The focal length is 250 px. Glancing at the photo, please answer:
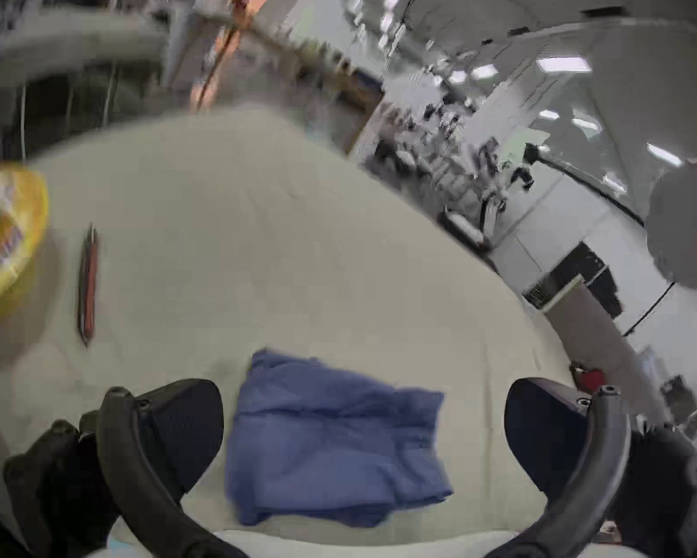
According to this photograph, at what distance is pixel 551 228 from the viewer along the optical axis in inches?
99.96

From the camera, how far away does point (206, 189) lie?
39.0 cm

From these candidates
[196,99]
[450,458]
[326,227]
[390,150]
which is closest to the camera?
[450,458]

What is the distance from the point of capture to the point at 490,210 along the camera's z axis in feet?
8.05

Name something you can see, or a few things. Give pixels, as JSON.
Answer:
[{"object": "dark pen", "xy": [87, 280]}]

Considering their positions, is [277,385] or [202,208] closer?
[277,385]

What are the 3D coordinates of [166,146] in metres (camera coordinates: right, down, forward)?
(-0.387, -0.263, 0.389)

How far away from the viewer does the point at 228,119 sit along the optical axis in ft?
2.06

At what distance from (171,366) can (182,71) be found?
2462mm

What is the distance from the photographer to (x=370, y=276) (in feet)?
1.65

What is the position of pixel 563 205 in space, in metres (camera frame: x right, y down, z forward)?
(2.840, -0.917, 2.421)

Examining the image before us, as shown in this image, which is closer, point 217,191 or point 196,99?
point 217,191

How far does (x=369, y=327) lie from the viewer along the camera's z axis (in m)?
0.40

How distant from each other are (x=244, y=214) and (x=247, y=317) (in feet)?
0.68

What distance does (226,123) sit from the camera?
602 mm

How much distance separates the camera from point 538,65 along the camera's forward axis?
3170mm

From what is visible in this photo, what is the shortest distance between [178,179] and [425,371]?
0.54 meters

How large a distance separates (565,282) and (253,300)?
16.505 ft
